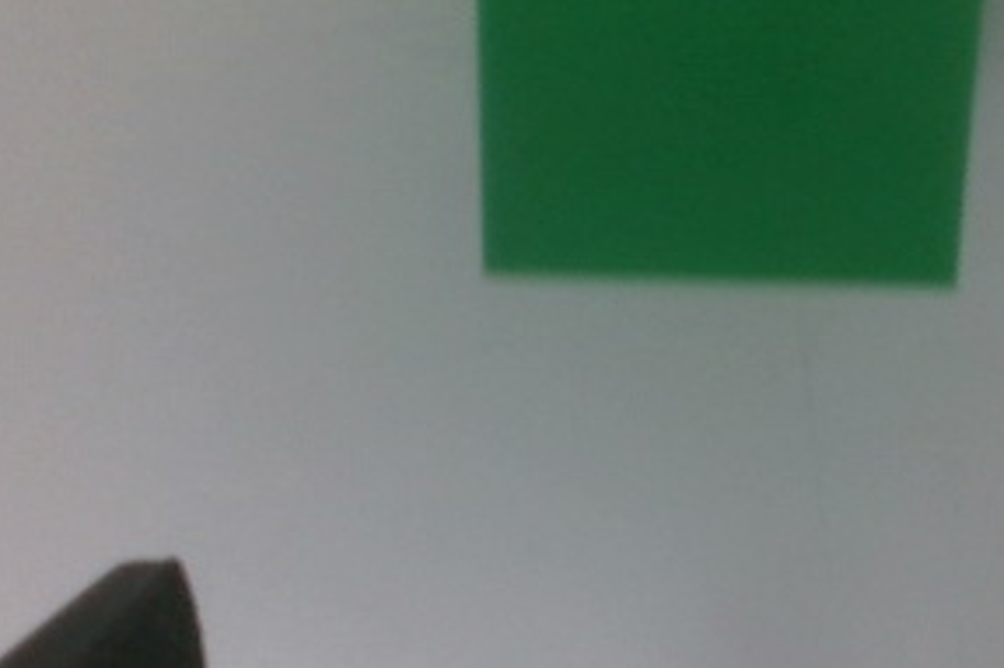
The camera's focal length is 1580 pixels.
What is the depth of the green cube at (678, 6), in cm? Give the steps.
Physical span ≈ 4.7 cm
Opposite edges: (477, 0), (981, 16)
Span in pixels = √((981 − 477)² + (16 − 0)²) = 504 px
Distance from the camera = focal length × physical span / span in pixels = 1580 × 4.7 / 504 = 14.7 cm
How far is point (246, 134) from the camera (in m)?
0.21
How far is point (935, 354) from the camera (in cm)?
21.9
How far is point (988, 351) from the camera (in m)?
0.22
